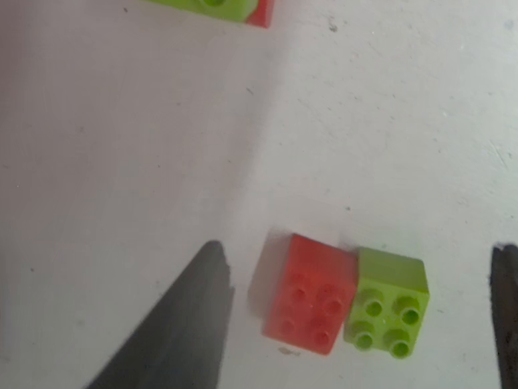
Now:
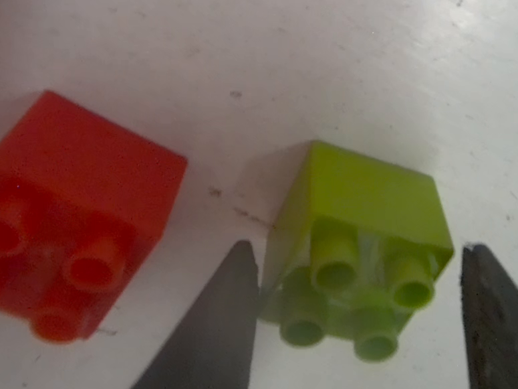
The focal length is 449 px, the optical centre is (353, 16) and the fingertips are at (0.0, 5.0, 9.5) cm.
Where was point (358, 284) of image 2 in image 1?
[384, 312]
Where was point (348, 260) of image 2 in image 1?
[378, 301]
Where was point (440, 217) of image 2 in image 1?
[424, 280]
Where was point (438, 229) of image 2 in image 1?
[423, 286]
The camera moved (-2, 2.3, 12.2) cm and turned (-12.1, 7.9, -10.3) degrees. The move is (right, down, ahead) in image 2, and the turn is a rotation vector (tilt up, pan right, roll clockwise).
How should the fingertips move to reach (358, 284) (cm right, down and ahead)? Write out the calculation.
Match in image 1: (384, 312)
Lens distortion: small, but non-square pixels can throw off triangulation
Depth by eye ≈ 8.7 cm
Right of the camera ≈ 0.1 cm
Down from the camera ≈ 4.9 cm
From the fingertips = (right, down, depth) − fingertips = (0.1, 4.9, 8.7) − (0.0, 5.0, 9.5) = (0.1, -0.1, -0.8) cm
Would the fingertips close on that exact spot? yes
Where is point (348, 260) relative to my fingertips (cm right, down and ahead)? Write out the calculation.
Match in image 1: (378, 301)
Lens distortion: small, but non-square pixels can throw off triangulation
Depth by eye ≈ 8.1 cm
Right of the camera ≈ -0.1 cm
Down from the camera ≈ 4.1 cm
From the fingertips = (right, down, depth) − fingertips = (-0.1, 4.1, 8.1) − (0.0, 5.0, 9.5) = (-0.1, -0.9, -1.4) cm
Would the fingertips close on that exact spot? maybe
